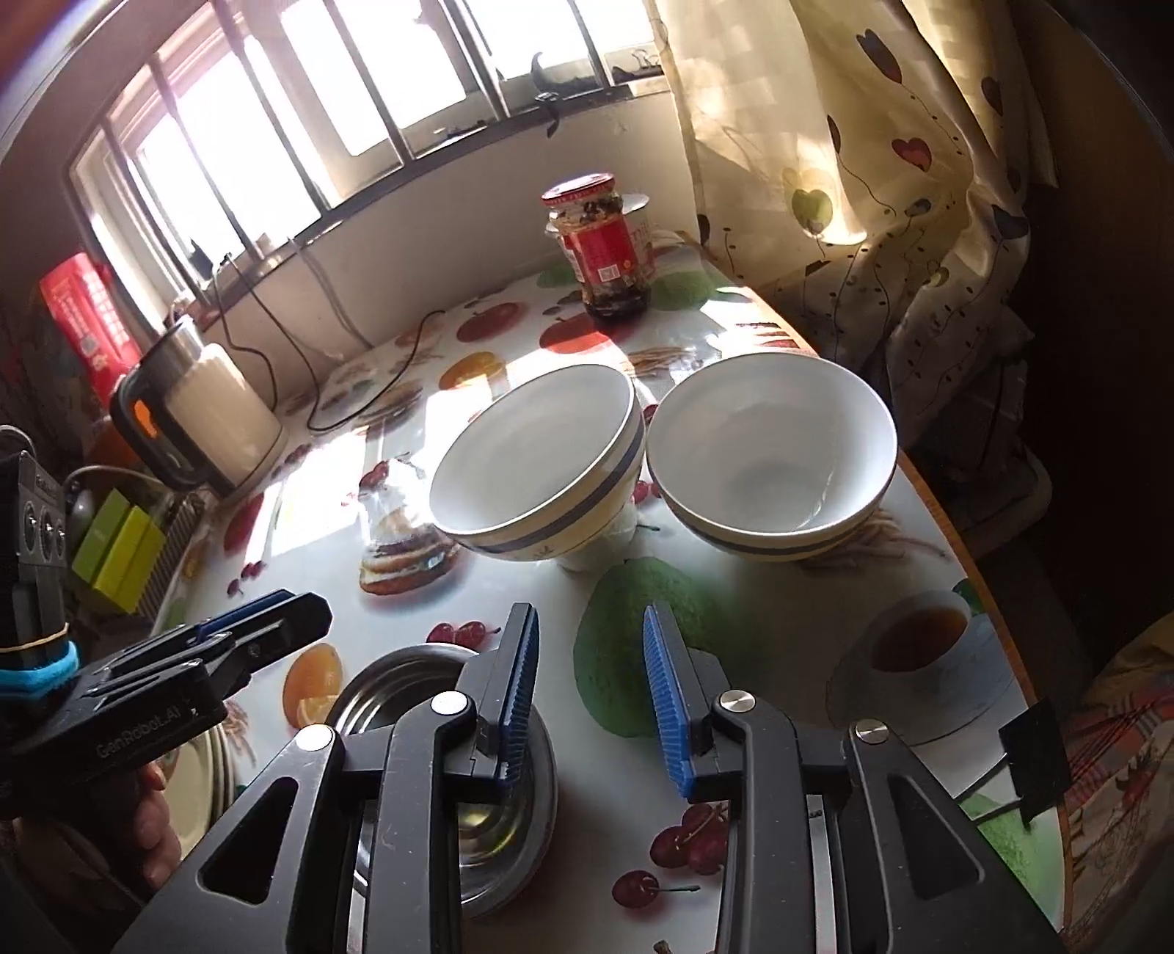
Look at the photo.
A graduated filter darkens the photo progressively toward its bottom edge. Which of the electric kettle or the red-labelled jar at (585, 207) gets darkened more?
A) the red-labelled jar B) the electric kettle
B) the electric kettle
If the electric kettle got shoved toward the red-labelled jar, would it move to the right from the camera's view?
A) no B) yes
B) yes
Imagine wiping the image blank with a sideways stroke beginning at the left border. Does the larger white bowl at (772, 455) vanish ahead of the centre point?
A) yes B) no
B) no
